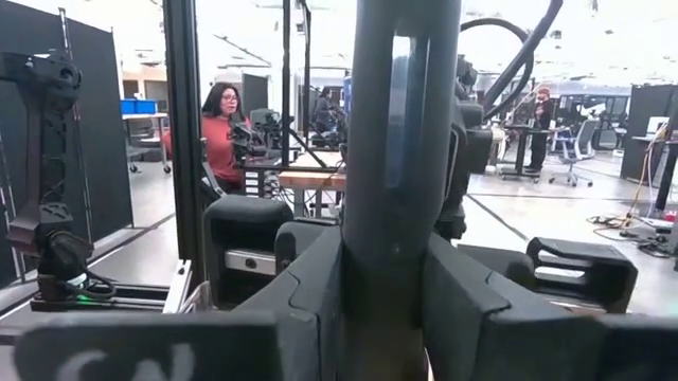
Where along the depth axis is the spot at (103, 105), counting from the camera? around 2.6 m
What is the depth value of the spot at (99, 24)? around 2.5 m
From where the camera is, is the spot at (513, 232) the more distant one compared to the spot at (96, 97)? yes
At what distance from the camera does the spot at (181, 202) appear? around 0.5 m
